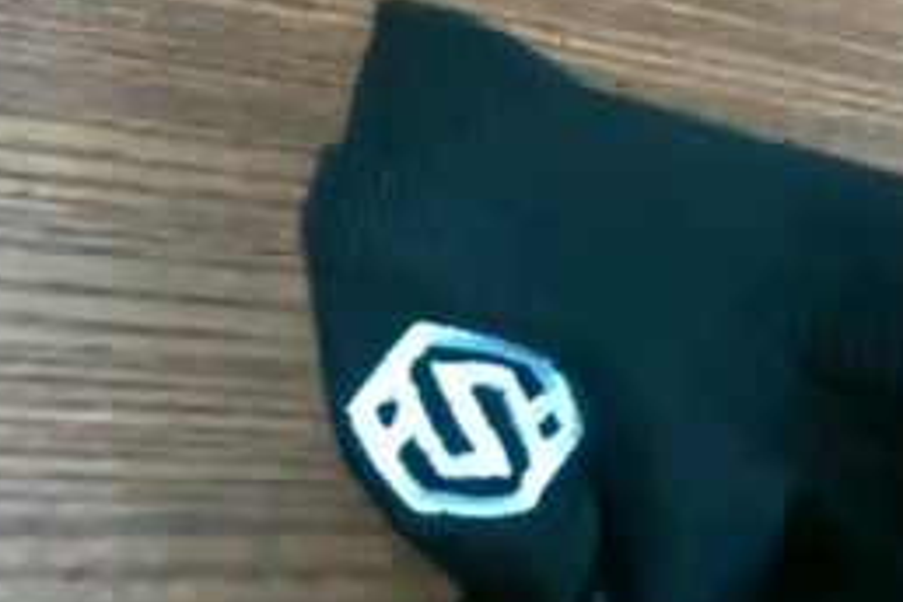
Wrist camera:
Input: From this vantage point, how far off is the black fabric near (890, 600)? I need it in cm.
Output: Depth: 11.3 centimeters.
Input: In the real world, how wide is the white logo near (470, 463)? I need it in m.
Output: I'd put it at 0.018 meters.
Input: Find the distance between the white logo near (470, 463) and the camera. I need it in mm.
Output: Estimated at 98 millimeters.
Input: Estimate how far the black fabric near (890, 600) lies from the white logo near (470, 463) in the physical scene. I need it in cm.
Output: roughly 4.6 centimeters
